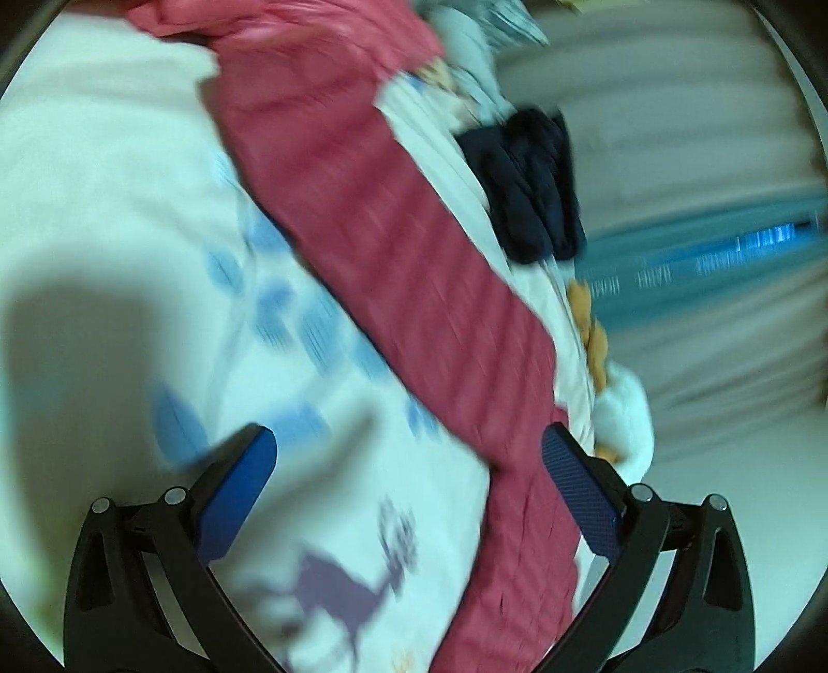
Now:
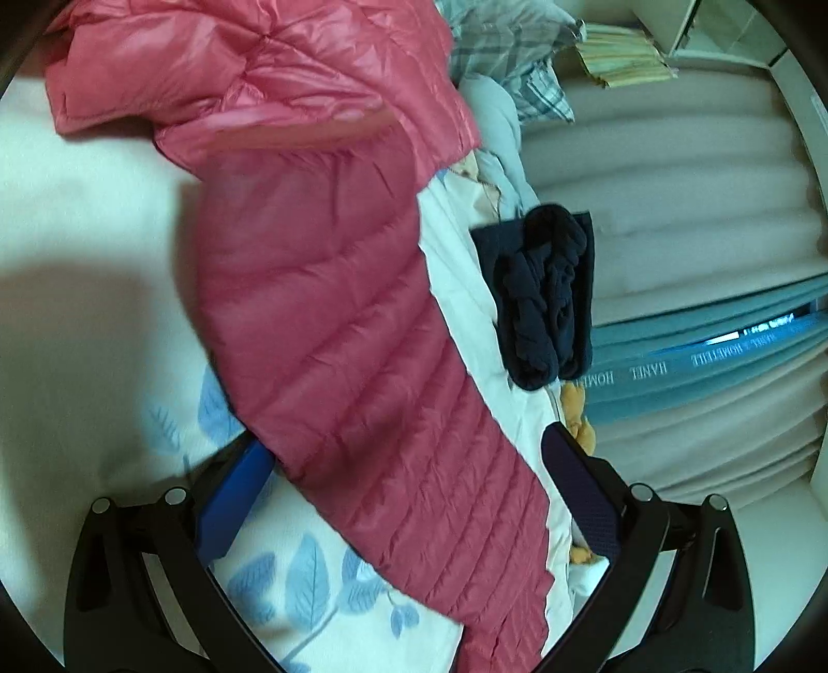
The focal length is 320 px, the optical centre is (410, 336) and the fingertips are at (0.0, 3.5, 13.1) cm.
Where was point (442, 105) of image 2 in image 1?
[401, 20]
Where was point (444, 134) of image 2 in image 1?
[406, 39]
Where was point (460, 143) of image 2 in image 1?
[419, 47]
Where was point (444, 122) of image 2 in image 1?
[404, 31]
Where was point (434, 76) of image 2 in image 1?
[395, 2]
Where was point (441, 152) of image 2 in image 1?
[408, 51]
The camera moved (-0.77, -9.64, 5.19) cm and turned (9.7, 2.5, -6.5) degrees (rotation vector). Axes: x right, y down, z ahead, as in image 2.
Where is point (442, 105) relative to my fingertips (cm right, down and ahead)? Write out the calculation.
Match in image 1: (401, 20)
Lens distortion: too large to triangulate
Estimated depth: about 17.8 cm
Right of the camera: about 2.2 cm
Down from the camera: about -16.0 cm
From the fingertips = (right, down, depth) - fingertips = (2.2, -16.0, 17.8) - (0.0, 3.5, 13.1) = (2.2, -19.5, 4.7) cm
Would closing now pinch that exact spot? no
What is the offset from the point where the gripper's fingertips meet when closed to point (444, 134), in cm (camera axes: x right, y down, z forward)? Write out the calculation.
Match in image 1: (406, 39)
Lens distortion: too large to triangulate
Estimated depth: about 18.5 cm
Right of the camera: about 2.3 cm
Down from the camera: about -13.8 cm
From the fingertips = (right, down, depth) - fingertips = (2.3, -13.8, 18.5) - (0.0, 3.5, 13.1) = (2.3, -17.3, 5.4) cm
Would closing now pinch that exact spot? no
